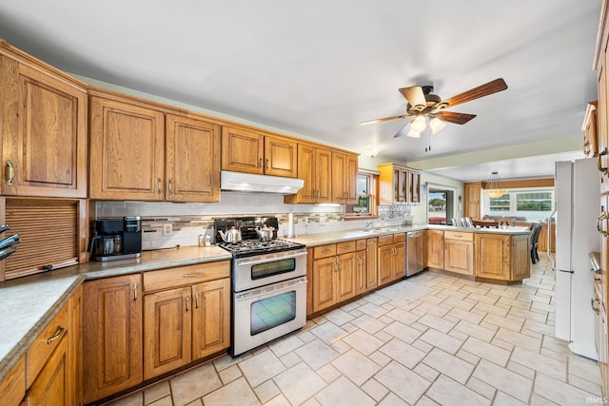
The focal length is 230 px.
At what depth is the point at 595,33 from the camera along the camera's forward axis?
145 cm

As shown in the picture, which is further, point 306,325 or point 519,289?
point 519,289

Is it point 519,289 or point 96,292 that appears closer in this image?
point 96,292

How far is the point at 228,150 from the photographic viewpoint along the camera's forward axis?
2.36 meters

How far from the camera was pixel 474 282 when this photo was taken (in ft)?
13.0

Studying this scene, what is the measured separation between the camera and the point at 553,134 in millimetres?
3391

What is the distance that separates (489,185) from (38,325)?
9.97 metres

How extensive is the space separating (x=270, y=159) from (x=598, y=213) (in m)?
3.07

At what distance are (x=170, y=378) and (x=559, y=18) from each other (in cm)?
349

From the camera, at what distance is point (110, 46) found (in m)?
1.57

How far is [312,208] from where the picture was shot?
11.7ft

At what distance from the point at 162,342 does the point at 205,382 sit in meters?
0.44

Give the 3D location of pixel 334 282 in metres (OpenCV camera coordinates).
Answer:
(0.37, 0.98, 2.86)

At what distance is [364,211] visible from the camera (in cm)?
452

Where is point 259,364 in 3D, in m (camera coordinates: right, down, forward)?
(-0.38, 1.35, 1.95)

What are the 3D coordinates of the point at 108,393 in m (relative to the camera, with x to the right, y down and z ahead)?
(-1.30, 1.26, 1.54)

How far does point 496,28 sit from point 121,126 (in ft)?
8.69

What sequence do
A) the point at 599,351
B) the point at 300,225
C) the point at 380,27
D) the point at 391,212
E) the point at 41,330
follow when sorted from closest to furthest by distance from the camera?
the point at 41,330
the point at 380,27
the point at 599,351
the point at 300,225
the point at 391,212

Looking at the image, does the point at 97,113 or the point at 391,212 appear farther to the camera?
the point at 391,212

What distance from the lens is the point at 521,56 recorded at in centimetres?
167

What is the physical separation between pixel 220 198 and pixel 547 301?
4.49 m

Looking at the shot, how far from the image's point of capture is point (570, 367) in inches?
74.3

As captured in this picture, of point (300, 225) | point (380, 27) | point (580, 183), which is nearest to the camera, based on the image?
point (380, 27)
